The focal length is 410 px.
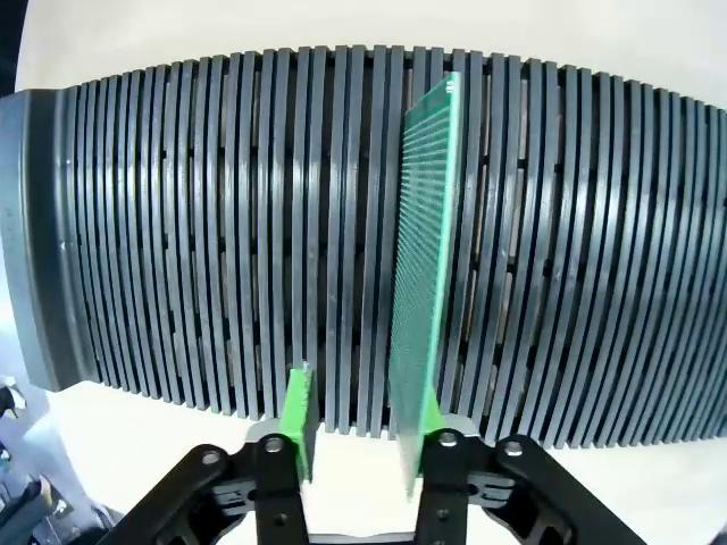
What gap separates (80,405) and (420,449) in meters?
0.28

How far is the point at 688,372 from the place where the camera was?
0.16 meters

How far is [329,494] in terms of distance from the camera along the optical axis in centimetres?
22.1

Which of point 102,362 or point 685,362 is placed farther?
point 102,362

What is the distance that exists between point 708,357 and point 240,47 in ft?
0.93

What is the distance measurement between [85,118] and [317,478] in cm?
23.9

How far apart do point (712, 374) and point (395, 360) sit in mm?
174

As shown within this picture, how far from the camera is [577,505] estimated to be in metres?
0.07

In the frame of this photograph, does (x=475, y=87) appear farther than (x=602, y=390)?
No

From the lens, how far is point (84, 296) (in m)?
0.20

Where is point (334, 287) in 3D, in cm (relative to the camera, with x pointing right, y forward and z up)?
(-1.2, 17.4, -0.4)

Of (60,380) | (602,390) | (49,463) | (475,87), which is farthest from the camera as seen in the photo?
(49,463)

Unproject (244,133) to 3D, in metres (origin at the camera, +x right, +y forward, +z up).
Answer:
(-0.050, 0.163, 0.062)

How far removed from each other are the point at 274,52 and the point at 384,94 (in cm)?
5.1

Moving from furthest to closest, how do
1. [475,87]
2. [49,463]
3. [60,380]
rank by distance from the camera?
1. [49,463]
2. [60,380]
3. [475,87]

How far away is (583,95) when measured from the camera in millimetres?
140

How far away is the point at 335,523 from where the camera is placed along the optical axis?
0.23 meters

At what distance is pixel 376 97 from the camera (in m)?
0.15

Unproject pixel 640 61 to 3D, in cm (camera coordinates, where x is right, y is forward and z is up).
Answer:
(13.6, 14.8, 10.6)

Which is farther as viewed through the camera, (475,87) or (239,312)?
(239,312)

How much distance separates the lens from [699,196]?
0.14 m

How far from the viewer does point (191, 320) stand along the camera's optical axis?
190 mm

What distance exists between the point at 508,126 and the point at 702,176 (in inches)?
3.86
